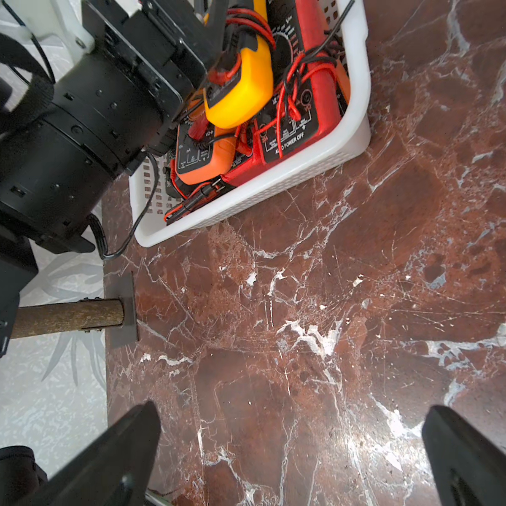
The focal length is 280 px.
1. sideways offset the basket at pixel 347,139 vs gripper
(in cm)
3.9 to the right
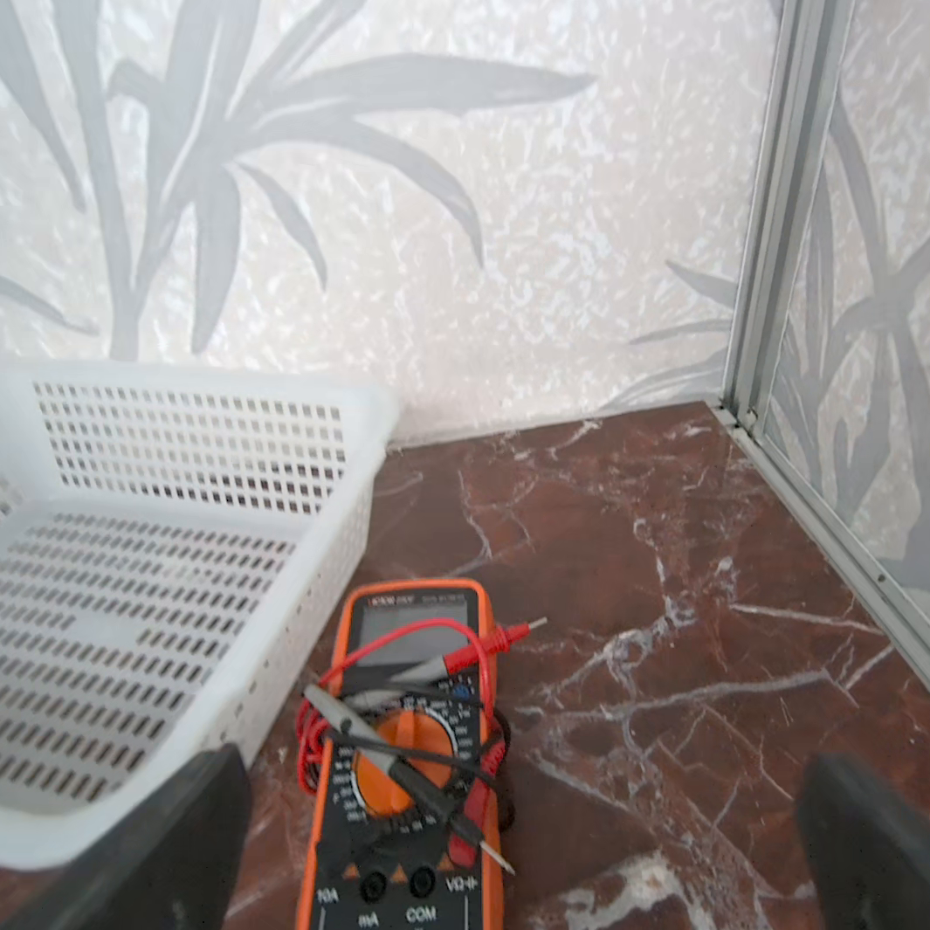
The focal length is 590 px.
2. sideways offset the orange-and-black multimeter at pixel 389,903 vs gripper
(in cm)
5.0 to the left
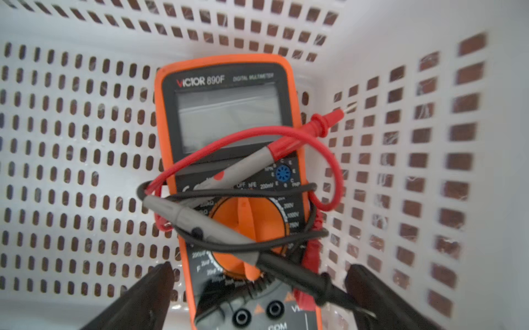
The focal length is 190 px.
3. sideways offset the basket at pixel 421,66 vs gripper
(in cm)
7.3 to the right
